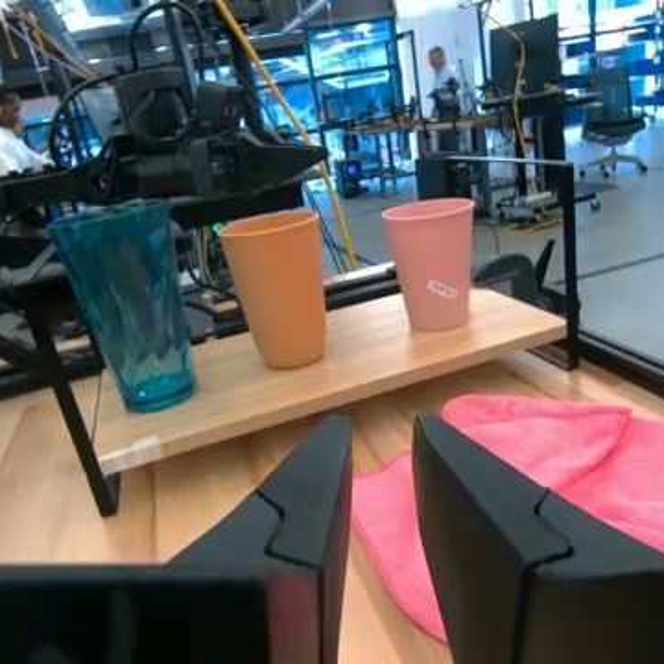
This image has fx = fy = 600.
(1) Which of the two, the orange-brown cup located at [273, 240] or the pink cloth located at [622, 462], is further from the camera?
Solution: The orange-brown cup.
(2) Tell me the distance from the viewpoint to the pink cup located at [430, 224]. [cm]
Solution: About 50.9 centimetres.
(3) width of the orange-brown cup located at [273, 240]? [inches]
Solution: About 2.7 inches.
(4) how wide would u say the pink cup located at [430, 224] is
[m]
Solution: About 0.064 metres.
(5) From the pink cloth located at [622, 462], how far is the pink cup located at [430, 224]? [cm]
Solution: About 24.1 centimetres.
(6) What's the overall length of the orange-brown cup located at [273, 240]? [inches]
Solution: About 5.5 inches.
